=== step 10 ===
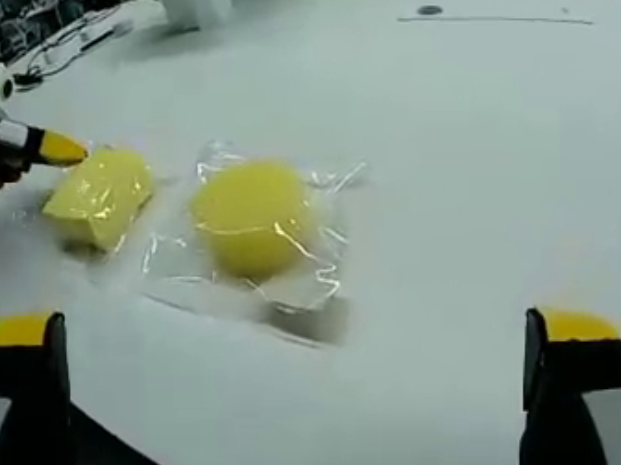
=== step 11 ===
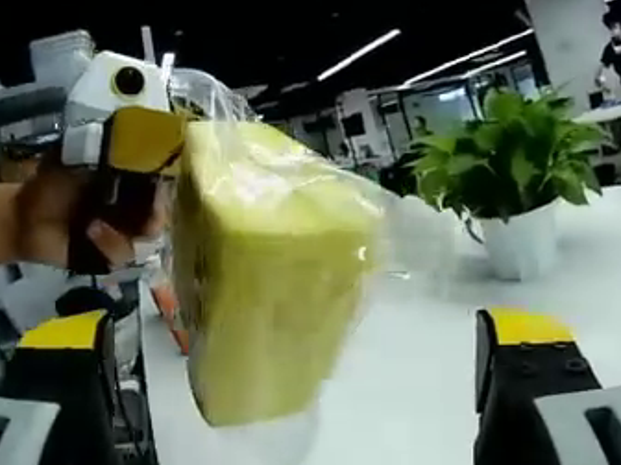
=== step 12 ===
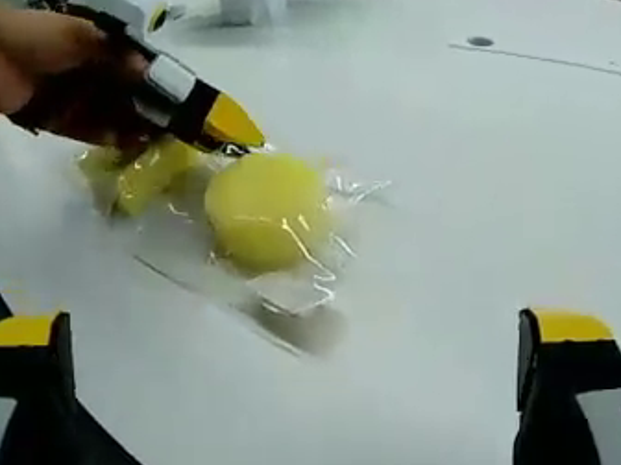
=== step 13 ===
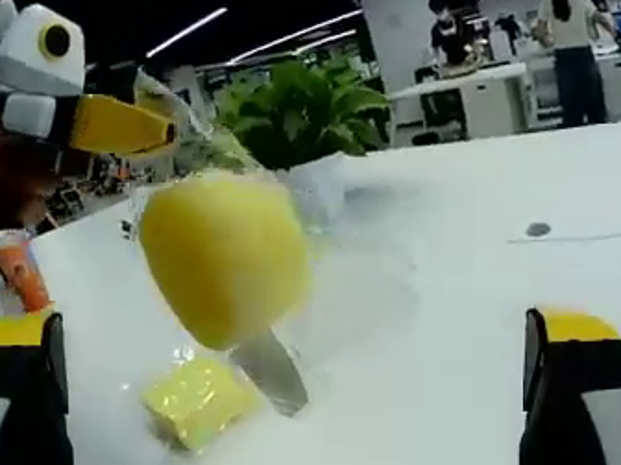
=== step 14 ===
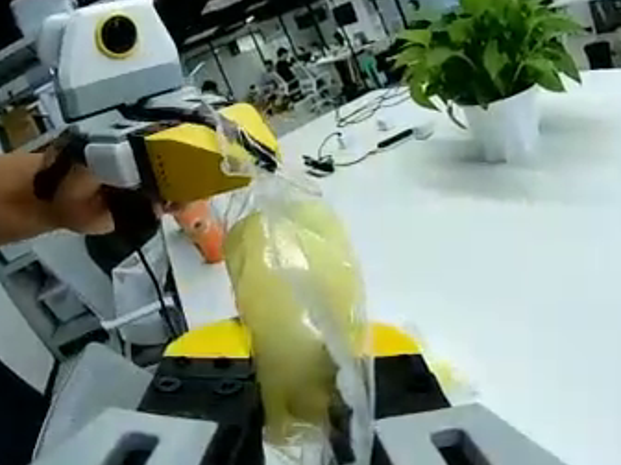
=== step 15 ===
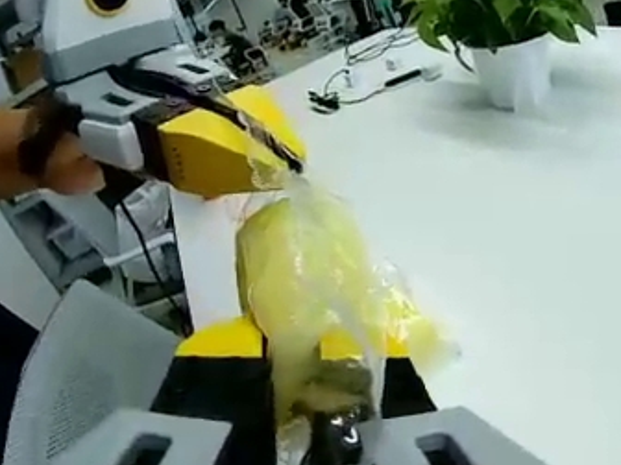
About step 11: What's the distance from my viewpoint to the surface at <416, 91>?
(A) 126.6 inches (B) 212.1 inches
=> (B) 212.1 inches
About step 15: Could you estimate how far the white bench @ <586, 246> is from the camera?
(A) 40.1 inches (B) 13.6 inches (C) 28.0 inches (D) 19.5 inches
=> (B) 13.6 inches
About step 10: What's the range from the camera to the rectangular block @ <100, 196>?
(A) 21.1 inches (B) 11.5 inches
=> (B) 11.5 inches
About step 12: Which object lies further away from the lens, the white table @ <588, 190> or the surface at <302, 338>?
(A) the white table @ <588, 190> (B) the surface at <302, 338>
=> (A) the white table @ <588, 190>
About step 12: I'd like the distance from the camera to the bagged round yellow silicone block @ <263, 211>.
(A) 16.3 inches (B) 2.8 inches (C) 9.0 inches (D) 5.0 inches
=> (C) 9.0 inches
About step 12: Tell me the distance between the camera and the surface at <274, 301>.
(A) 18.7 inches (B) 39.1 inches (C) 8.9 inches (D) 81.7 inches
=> (C) 8.9 inches
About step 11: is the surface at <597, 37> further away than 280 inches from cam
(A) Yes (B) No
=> (B) No
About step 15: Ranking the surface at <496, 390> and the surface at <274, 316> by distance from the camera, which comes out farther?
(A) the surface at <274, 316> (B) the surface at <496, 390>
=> (B) the surface at <496, 390>
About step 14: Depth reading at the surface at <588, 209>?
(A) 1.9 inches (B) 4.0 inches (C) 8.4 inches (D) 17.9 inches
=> (D) 17.9 inches
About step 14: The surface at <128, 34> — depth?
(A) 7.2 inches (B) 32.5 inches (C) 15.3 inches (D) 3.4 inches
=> (A) 7.2 inches
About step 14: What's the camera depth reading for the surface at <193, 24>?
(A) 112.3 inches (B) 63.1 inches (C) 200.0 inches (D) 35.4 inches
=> (C) 200.0 inches
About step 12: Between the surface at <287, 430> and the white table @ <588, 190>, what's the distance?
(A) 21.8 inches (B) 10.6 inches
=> (B) 10.6 inches
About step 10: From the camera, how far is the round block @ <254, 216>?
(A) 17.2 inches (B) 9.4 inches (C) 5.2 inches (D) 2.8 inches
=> (B) 9.4 inches
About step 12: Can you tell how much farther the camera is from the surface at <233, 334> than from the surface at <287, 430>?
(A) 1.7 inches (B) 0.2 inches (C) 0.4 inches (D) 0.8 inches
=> (A) 1.7 inches
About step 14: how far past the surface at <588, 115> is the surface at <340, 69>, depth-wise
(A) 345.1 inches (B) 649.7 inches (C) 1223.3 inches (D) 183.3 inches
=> (D) 183.3 inches
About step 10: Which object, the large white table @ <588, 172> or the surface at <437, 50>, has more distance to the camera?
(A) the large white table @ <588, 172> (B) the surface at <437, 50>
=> (B) the surface at <437, 50>
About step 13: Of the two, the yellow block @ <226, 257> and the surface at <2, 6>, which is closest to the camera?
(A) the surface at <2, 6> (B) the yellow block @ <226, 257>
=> (B) the yellow block @ <226, 257>
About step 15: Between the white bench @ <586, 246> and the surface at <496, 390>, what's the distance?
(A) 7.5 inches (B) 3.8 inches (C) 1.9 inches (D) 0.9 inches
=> (A) 7.5 inches
